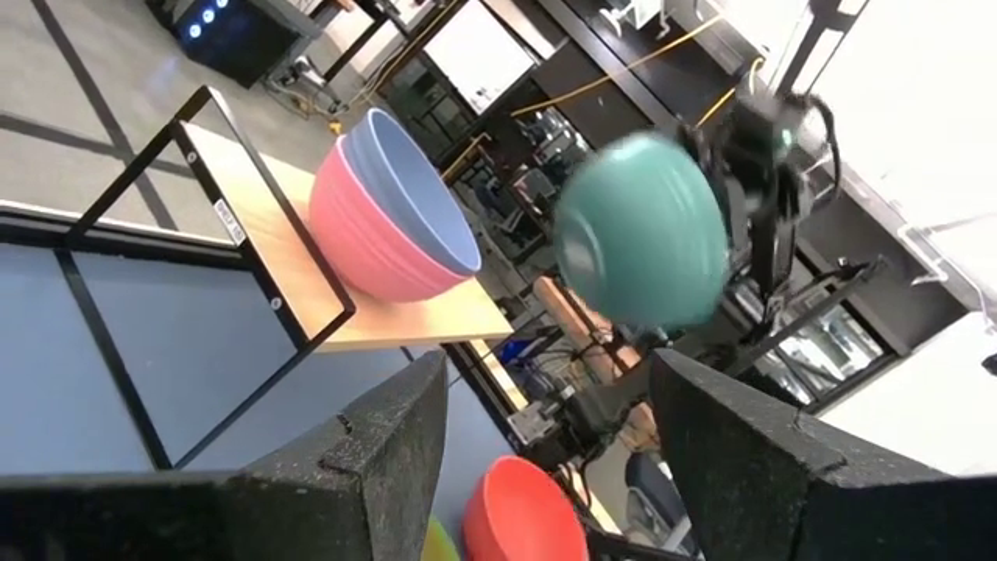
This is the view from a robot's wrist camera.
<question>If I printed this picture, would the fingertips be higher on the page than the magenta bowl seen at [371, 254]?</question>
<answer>no</answer>
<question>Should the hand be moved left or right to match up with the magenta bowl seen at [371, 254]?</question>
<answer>left</answer>
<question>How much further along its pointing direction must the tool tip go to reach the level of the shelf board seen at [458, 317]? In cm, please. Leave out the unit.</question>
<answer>39.3</answer>
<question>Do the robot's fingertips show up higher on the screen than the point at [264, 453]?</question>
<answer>yes</answer>
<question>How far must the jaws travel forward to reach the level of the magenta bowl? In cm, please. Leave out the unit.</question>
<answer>23.5</answer>
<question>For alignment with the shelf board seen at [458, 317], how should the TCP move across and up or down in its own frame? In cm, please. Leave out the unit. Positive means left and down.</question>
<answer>+5.9, +15.8</answer>
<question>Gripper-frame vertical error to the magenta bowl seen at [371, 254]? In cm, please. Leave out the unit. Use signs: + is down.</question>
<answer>+4.3</answer>
